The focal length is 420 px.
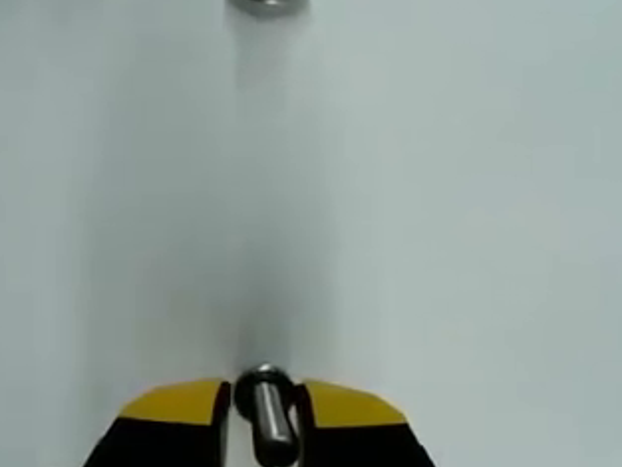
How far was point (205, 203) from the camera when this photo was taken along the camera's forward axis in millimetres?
142

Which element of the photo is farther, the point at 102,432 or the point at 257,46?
the point at 257,46

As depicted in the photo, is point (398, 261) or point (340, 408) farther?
point (398, 261)

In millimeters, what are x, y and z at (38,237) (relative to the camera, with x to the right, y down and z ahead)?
(-98, 3, 131)

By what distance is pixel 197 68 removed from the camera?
0.148 meters

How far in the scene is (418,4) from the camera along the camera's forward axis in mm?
168

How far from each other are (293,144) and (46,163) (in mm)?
94

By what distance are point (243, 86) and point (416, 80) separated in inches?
2.78

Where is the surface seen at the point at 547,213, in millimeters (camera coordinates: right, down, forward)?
(104, -7, 165)

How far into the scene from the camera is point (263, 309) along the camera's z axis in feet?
0.462

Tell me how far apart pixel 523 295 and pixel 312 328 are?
0.089 meters

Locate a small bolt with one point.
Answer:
(265, 422)

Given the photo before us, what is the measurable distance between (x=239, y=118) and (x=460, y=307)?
108 mm

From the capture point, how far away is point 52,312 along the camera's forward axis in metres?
0.128

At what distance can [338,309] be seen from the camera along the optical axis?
0.145 meters

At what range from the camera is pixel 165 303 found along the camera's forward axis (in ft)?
0.446

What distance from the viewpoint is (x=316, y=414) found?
91mm

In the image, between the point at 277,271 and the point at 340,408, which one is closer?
the point at 340,408
